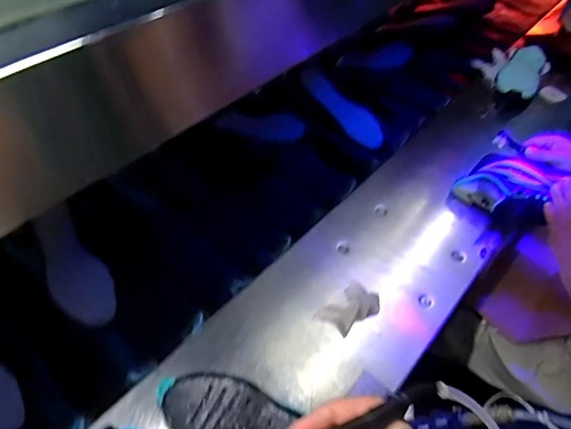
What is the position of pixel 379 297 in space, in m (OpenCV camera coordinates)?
(0.134, 0.117, 0.656)

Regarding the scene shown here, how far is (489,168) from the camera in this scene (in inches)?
31.32

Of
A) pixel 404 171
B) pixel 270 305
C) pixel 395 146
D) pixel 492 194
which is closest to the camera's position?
pixel 270 305

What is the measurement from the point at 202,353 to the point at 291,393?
0.398ft

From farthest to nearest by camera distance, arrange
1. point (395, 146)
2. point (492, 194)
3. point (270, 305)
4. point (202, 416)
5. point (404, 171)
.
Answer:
point (395, 146) > point (404, 171) > point (492, 194) > point (270, 305) > point (202, 416)

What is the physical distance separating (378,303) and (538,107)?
70.1cm

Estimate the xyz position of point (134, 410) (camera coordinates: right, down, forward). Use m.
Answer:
(-0.171, 0.222, 0.523)

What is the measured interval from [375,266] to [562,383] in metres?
0.356

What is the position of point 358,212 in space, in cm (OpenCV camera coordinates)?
(12.4, -0.3, 79.0)

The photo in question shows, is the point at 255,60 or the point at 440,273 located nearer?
the point at 440,273

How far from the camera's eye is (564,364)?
2.394ft

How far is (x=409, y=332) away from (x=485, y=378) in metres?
0.330

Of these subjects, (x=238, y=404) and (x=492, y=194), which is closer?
(x=238, y=404)

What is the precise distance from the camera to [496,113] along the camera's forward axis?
1.042 metres

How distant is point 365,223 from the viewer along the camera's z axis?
76.9 cm

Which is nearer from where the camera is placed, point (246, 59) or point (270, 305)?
point (270, 305)

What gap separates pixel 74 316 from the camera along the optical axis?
2.048ft

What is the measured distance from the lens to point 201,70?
0.966 metres

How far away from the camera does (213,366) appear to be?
0.574 metres

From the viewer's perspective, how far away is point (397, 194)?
2.703 feet

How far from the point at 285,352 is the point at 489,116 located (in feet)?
2.489

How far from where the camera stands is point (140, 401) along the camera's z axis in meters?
0.531

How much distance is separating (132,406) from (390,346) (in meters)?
0.328
